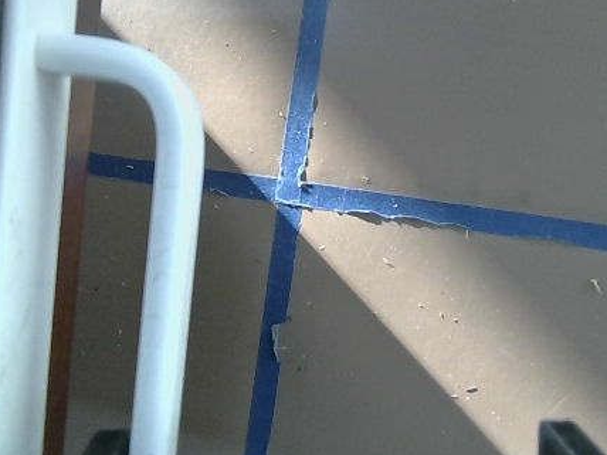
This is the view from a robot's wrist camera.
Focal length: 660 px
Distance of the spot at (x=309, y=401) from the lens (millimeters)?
272 mm or so.

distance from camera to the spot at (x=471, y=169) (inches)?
It's roughly 10.2 in from the lens.

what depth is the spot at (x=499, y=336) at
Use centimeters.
It's about 26.3 cm away.

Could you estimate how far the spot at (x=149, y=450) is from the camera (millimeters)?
The spot at (x=149, y=450) sits about 123 mm away.

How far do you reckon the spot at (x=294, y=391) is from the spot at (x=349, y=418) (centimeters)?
Best guess: 2.5 cm.

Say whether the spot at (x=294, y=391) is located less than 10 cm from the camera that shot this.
nope

